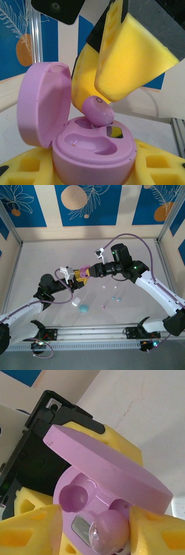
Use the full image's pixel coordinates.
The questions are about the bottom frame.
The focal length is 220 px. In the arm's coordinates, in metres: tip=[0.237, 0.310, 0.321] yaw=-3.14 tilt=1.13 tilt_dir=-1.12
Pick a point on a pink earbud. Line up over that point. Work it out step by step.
Pink earbud: at (109, 531)
Where the gripper would land: (95, 515)
Gap right in the picture ≈ 0.010 m
Gap up in the picture ≈ -0.007 m
Picture right, in the arm's axes = (cos(yaw), sin(yaw)) = (cos(-3.14), sin(-3.14)) = (-1.000, -0.002)
Picture up, in the arm's axes = (-sin(yaw), cos(yaw)) = (0.002, -1.000)
Move = gap right × picture right + gap up × picture up = 0.010 × (-1.000, -0.002) + (-0.007) × (0.002, -1.000) = (-0.010, 0.007) m
Goal = tip + move = (0.237, 0.310) + (-0.010, 0.007) = (0.227, 0.317) m
Length of the move = √((-0.010)² + 0.007²) = 0.012 m
Lined up before the move (within 0.02 m)? 0.012 < 0.02, so yes
